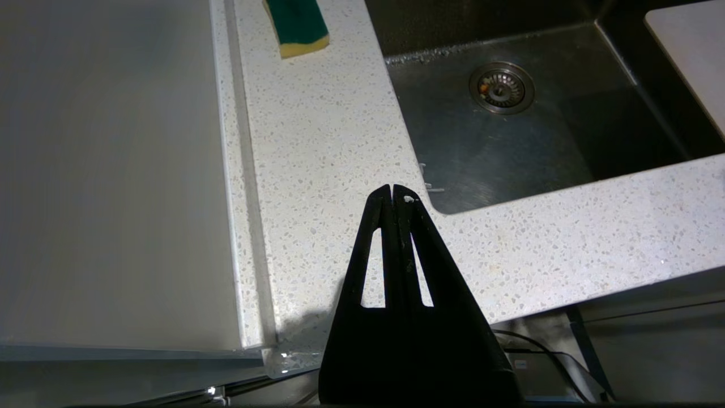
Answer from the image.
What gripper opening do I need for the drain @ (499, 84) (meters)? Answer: 0.11 meters
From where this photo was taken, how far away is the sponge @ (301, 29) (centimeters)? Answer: 38 centimeters
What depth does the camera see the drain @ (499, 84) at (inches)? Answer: 26 inches
